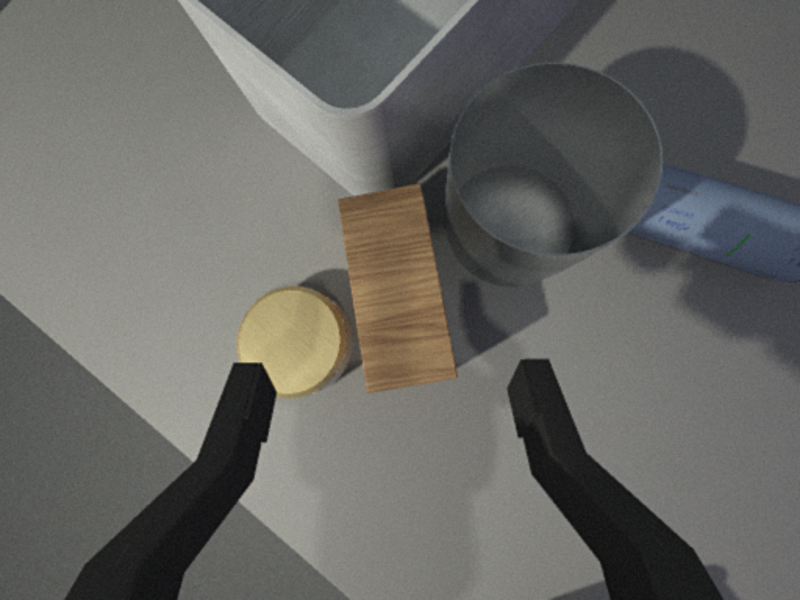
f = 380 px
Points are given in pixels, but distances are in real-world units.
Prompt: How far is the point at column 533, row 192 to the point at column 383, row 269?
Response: 16.1cm

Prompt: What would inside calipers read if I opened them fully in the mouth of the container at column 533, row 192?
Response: 11.2cm

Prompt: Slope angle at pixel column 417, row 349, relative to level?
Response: 0 degrees

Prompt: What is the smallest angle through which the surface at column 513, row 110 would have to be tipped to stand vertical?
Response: 1 degree

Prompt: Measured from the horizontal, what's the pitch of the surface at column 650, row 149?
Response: 89 degrees

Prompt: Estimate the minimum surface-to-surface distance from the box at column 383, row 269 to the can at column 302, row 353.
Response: 1.7cm

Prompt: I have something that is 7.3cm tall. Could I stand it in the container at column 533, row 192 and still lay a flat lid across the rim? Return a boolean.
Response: True

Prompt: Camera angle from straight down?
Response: 9 degrees

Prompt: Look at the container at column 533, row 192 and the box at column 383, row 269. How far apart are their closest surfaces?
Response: 1.5cm

